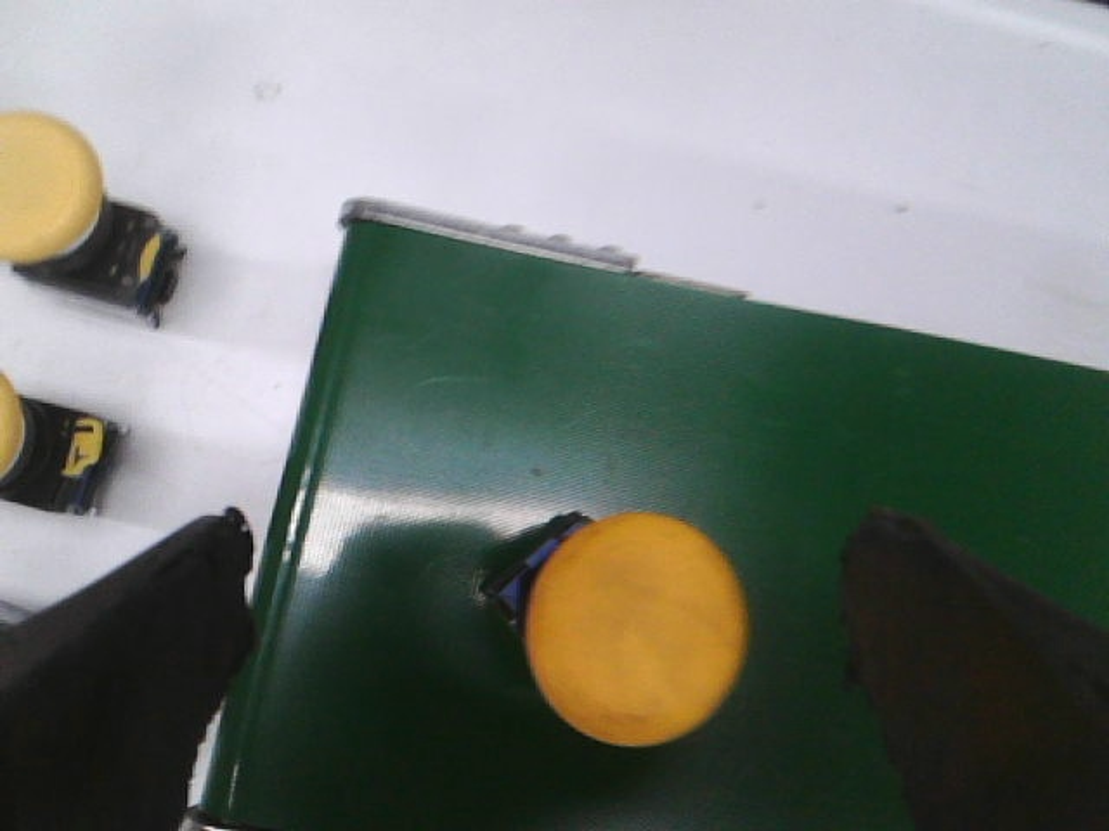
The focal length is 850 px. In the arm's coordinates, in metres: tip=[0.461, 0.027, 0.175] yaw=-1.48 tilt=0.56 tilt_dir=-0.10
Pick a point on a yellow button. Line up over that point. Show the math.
Yellow button: pixel (636, 627)
Going straight down, the gripper lands at: (522, 603)
Gap right in the image ≈ 0.020 m
Gap up in the image ≈ -0.003 m
Image right, in the arm's axes = (cos(yaw), sin(yaw)) = (cos(-1.48), sin(-1.48)) = (0.091, -0.996)
Image up, in the arm's axes = (-sin(yaw), cos(yaw)) = (0.996, 0.091)
Move = gap right * image right + gap up * image up = 0.020 * (0.091, -0.996) + (-0.003) * (0.996, 0.091) = (-0.001, -0.020) m
Goal = tip + move = (0.461, 0.027) + (-0.001, -0.020) = (0.460, 0.007) m
Distance to move = sqrt((-0.001)^2 + (-0.020)^2) = 0.02002 m
Lined up already (within 0.02 m)? 0.02002 >= 0.02, so no
